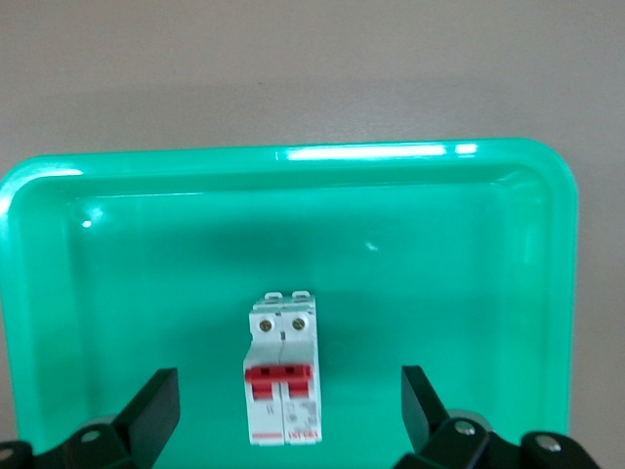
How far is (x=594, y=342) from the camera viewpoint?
9.60 inches

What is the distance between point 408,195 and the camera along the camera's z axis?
0.234 metres

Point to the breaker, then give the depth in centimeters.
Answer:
(282, 377), 18.4 centimeters

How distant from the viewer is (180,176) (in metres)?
0.210

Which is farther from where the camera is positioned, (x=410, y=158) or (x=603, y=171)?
(x=603, y=171)

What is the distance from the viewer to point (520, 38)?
0.222 metres

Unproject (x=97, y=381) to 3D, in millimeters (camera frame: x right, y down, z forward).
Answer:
(-147, 98, 252)

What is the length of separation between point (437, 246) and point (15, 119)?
274 millimetres

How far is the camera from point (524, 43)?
0.223 meters

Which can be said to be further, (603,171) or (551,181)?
(603,171)

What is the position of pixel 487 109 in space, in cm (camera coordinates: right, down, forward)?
(10.5, -7.7, 22.8)

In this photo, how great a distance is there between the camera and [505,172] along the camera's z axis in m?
0.213

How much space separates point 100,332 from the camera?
24.8 centimetres

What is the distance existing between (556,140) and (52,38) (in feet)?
1.023

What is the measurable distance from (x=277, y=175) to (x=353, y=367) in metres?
0.134

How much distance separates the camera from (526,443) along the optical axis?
96 millimetres

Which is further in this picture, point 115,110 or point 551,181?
point 115,110

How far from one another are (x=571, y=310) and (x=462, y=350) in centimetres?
6.8
